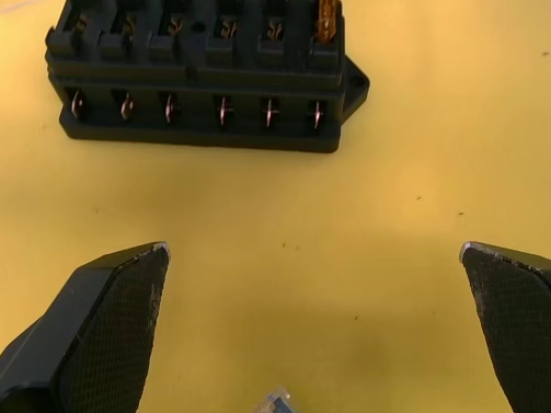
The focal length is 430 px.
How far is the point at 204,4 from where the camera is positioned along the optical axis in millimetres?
131

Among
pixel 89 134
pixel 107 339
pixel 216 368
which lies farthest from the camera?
pixel 89 134

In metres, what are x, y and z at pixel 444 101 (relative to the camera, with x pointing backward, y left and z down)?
(-0.149, -0.058, -0.036)

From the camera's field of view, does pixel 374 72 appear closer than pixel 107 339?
No

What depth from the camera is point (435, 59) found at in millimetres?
157

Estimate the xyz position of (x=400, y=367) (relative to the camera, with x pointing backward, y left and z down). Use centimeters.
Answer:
(-10.8, -3.2, 4.1)

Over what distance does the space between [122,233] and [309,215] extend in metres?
0.06

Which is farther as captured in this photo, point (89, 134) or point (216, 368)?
point (89, 134)

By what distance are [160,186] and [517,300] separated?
103 mm

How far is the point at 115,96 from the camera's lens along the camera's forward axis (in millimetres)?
130

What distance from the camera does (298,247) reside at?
0.12 m

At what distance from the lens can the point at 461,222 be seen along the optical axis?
126 mm

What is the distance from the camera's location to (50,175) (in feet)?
0.45

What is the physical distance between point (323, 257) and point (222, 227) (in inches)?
1.23

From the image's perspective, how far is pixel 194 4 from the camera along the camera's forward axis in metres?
0.13

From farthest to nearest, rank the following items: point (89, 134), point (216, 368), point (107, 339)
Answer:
1. point (89, 134)
2. point (216, 368)
3. point (107, 339)

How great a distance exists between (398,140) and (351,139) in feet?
0.05

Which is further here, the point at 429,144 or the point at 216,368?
the point at 429,144

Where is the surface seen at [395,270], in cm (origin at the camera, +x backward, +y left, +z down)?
(-12.0, -3.4, 1.8)

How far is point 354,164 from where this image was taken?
139 mm

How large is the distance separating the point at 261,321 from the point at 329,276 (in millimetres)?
23

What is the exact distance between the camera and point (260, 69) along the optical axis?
0.12 m

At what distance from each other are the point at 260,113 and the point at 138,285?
68mm
